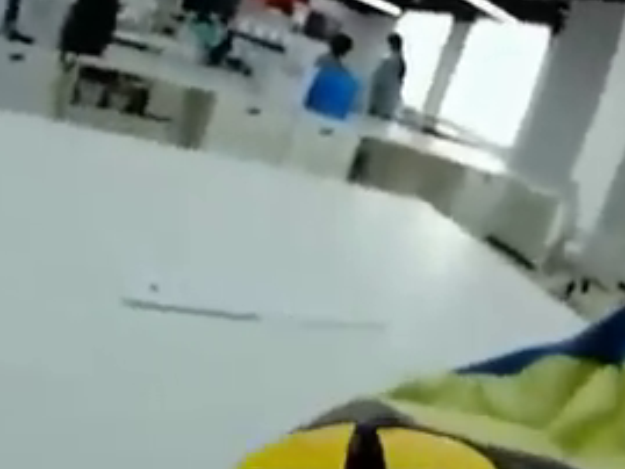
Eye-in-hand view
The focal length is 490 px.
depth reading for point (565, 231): 3448 millimeters.
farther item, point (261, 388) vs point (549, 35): Point (549, 35).
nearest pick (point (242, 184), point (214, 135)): Point (242, 184).
